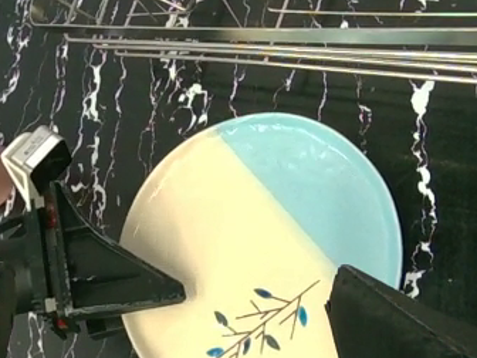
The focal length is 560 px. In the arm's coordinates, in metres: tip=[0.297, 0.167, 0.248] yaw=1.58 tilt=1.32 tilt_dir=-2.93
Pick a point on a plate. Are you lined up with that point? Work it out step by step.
Plate: at (267, 201)
Spot straight below the gripper: (424, 353)
Gap right in the image ~ -0.082 m
Gap up in the image ~ 0.109 m
Image right, in the arm's axes = (cos(yaw), sin(yaw)) = (cos(1.58), sin(1.58)) = (-0.009, 1.000)
Image up, in the arm's axes = (-sin(yaw), cos(yaw)) = (-1.000, -0.009)
Move = gap right * image right + gap up * image up = -0.082 * (-0.009, 1.000) + 0.109 * (-1.000, -0.009) = (-0.108, -0.083) m
New position = tip + move = (0.297, 0.167) + (-0.108, -0.083) = (0.189, 0.084) m
Distance to move = sqrt((-0.108)**2 + (-0.083)**2) = 0.136 m
Lined up (within 0.02 m)? 0.136 >= 0.02, so no
